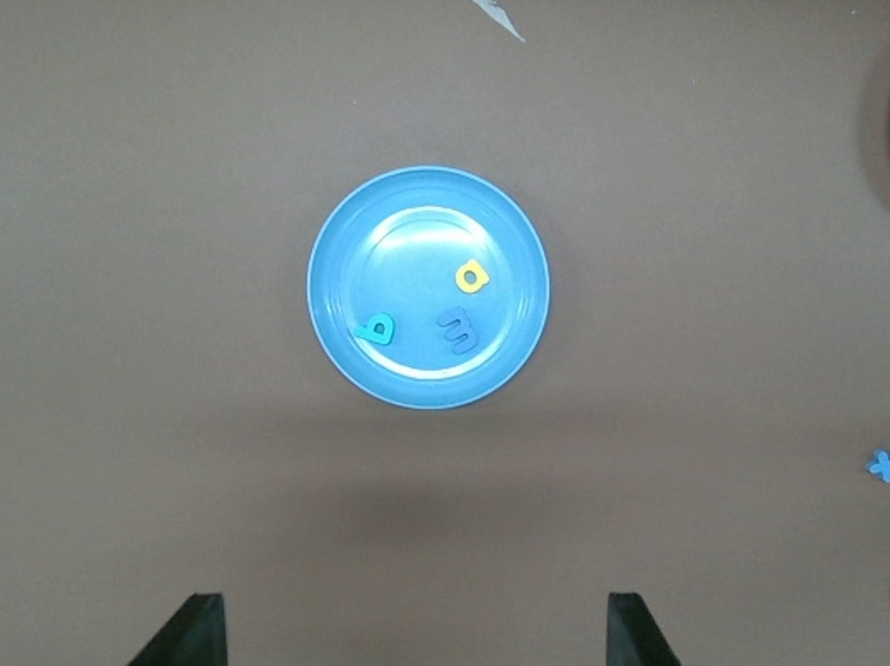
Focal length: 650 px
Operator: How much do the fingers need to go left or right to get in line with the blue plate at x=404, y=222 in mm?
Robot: 36 mm left
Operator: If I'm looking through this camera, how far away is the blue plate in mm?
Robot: 539 mm
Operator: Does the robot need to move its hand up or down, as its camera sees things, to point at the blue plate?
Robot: Up
